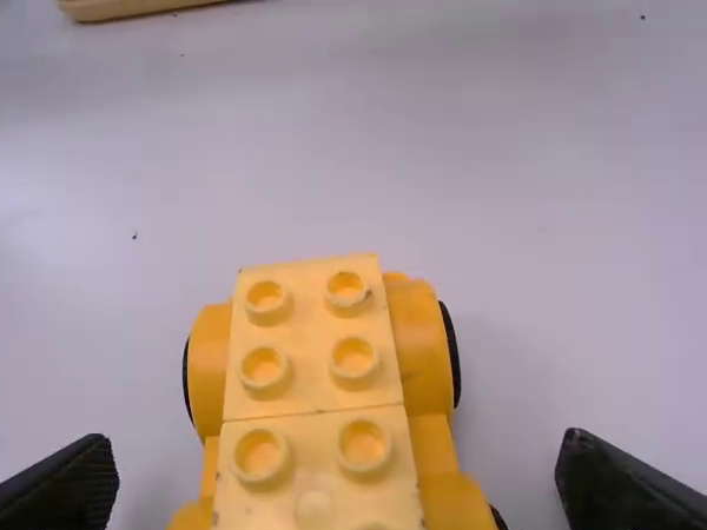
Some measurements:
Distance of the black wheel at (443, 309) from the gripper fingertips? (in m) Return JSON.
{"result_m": 0.040}
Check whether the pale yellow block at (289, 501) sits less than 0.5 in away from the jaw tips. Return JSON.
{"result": false}
